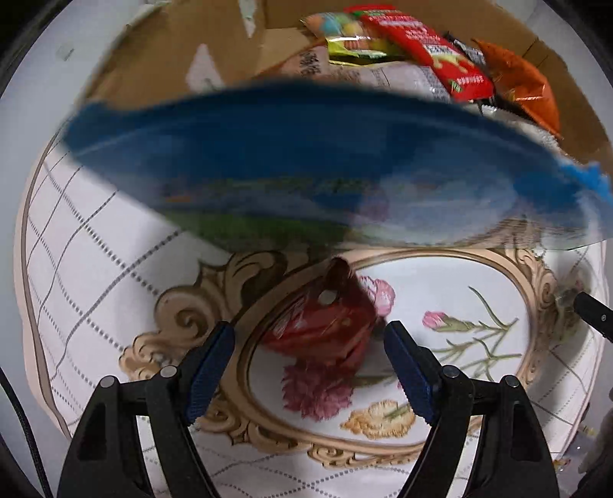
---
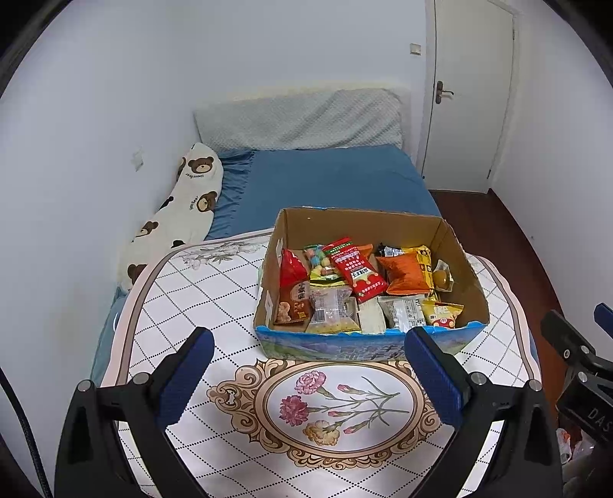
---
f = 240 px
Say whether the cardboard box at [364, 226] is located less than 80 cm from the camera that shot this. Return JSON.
{"answer": true}

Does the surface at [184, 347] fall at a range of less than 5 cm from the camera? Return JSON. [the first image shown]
{"answer": false}

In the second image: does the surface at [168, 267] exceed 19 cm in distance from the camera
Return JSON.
{"answer": true}

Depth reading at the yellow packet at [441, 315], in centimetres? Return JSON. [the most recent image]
{"answer_cm": 32.8}

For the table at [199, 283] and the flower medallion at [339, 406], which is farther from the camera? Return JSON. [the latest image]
{"answer": "table"}

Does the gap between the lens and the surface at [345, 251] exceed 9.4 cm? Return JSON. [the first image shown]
{"answer": true}

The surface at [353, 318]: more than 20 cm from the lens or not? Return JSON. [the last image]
{"answer": true}

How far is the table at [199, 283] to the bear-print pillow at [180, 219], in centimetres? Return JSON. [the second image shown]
{"answer_cm": 80.0}

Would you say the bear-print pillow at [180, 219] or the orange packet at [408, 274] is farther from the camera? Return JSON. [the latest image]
{"answer": "bear-print pillow"}

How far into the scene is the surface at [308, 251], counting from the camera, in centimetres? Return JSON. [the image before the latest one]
{"answer_cm": 12.6}

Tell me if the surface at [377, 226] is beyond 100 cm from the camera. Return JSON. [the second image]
{"answer": false}

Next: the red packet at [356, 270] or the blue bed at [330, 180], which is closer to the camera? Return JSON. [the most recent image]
{"answer": "red packet"}

